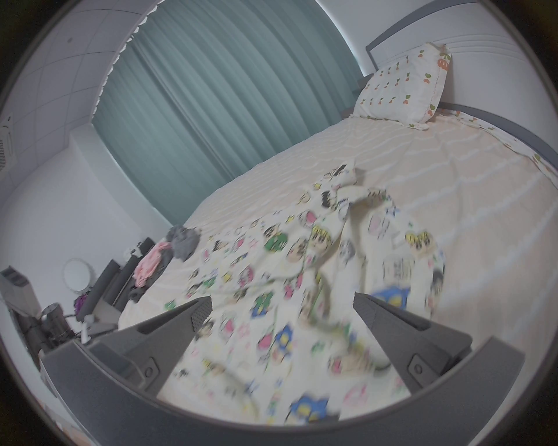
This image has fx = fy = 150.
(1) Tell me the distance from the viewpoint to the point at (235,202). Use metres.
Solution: 0.757 m
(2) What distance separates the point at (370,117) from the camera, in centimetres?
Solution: 65.4 cm
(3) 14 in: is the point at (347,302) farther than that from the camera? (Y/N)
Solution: N
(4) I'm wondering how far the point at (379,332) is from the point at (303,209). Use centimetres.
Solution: 28.9 cm
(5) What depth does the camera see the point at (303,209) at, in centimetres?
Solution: 33.5 cm
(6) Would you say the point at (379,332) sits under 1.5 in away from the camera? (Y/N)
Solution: N
